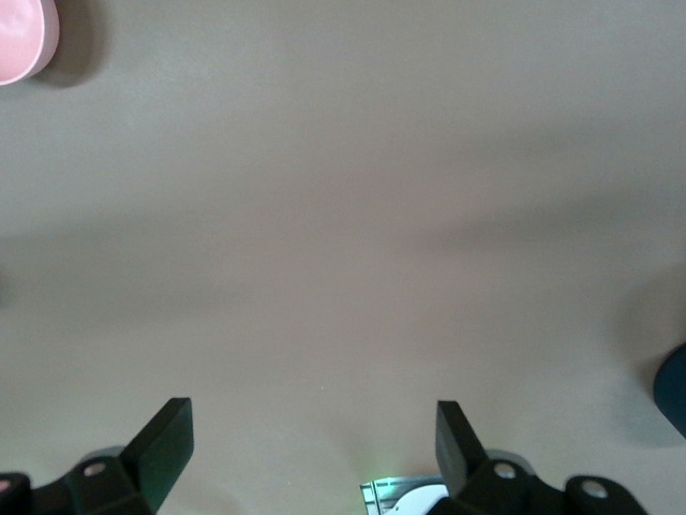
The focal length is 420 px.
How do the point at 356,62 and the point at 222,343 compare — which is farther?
the point at 222,343

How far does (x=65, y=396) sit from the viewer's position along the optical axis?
62.6cm

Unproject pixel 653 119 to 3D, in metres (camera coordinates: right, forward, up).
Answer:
(0.331, 0.442, 0.150)

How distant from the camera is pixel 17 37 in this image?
1.378ft

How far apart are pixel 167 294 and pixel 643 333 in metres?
0.64

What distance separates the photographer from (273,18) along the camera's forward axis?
418 millimetres

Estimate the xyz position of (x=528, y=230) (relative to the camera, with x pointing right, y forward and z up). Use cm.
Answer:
(22.0, 49.6, 3.5)

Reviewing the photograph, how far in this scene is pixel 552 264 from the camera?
51.2 cm

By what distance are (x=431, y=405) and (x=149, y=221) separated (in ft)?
1.51

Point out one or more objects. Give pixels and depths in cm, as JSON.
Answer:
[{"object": "pink bowl", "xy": [20, 39], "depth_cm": 42.0}]

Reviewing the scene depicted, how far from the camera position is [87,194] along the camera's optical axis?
1.634 feet

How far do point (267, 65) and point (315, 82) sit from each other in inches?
2.09

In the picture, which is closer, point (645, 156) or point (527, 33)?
point (527, 33)

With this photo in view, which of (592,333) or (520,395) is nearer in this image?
(592,333)

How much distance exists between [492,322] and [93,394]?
23.34 inches

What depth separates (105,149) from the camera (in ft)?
1.56

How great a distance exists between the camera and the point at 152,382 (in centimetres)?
60.9

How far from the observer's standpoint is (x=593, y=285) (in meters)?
0.52
